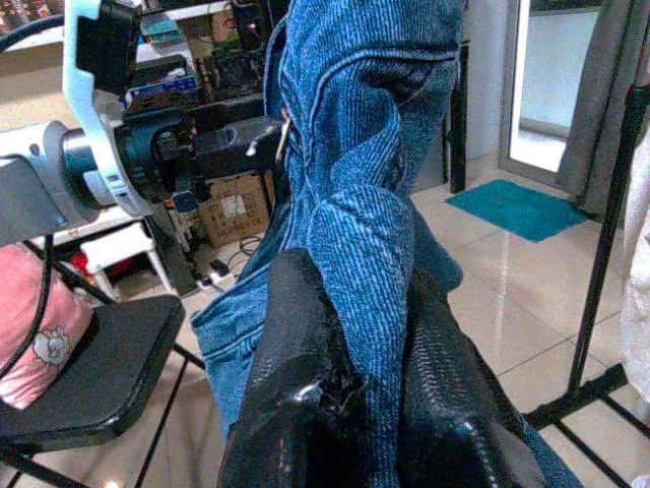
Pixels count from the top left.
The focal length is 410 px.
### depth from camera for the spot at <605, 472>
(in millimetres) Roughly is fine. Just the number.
783

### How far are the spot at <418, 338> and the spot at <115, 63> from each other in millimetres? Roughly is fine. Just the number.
197

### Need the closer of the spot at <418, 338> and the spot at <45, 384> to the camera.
spot at <418, 338>

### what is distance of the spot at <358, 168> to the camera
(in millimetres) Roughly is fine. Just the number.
80

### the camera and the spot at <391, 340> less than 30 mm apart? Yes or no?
no

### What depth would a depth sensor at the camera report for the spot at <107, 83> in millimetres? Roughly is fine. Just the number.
196

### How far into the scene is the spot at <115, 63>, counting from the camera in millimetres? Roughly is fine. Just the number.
192

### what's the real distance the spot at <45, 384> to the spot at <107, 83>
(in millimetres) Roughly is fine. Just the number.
872

